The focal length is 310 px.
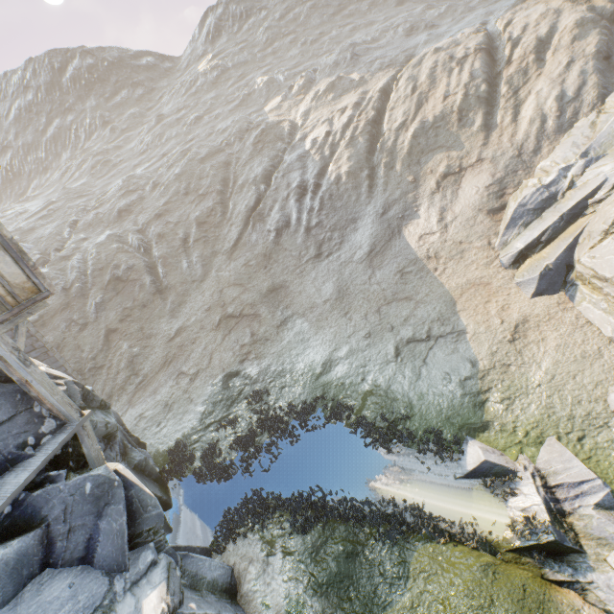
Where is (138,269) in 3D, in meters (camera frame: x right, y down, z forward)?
(-15.56, -3.50, 28.38)

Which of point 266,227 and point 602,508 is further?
point 266,227

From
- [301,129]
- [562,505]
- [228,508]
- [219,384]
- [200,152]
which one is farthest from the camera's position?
[200,152]

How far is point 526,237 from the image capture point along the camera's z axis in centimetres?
1530

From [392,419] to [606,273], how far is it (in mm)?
9916

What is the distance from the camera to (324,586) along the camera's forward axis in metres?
8.28

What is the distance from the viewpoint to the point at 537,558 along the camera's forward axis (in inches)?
299

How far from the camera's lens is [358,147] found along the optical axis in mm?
27953

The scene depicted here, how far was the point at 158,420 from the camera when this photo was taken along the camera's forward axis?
58.8 feet

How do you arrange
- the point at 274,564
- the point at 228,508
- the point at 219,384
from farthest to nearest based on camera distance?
1. the point at 219,384
2. the point at 228,508
3. the point at 274,564

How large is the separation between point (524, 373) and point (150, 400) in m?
20.1

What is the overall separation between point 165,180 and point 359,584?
143 ft

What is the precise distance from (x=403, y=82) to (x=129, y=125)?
2572 inches

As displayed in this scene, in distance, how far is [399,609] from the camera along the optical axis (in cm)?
745

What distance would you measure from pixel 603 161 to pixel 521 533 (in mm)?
16421

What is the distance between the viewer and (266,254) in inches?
1005

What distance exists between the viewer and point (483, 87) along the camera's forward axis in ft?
78.0

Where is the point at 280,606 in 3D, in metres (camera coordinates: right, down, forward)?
(-0.70, 7.94, 8.13)

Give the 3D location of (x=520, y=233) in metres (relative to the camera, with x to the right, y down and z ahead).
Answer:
(10.97, -3.77, 15.78)

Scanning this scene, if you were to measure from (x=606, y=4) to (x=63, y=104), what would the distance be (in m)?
105

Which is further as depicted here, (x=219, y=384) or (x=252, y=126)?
(x=252, y=126)

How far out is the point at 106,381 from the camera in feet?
72.6

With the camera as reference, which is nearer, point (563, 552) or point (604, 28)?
point (563, 552)
